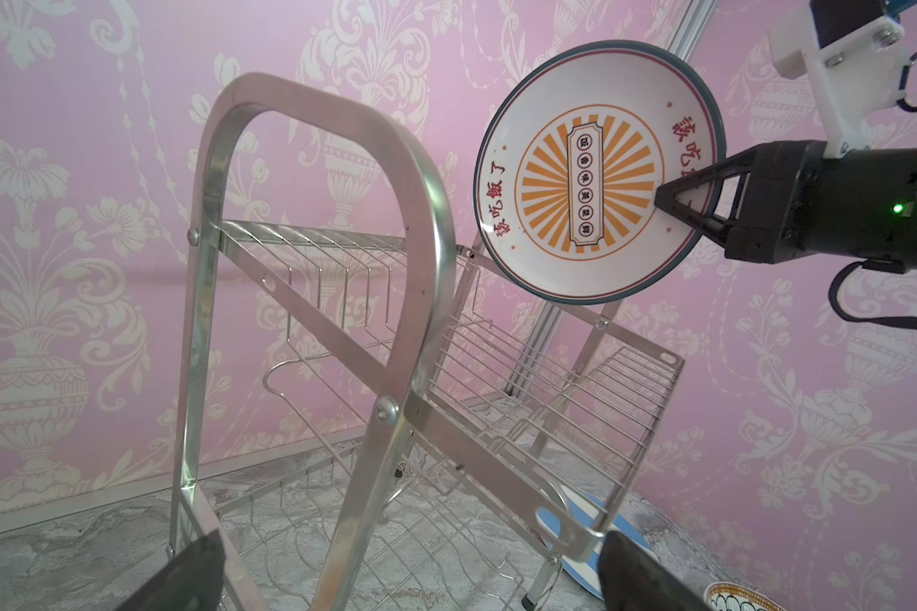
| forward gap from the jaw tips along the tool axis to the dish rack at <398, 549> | 0.250 m. |
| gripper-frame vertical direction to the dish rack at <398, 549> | Down. |
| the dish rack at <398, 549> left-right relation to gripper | Left. |
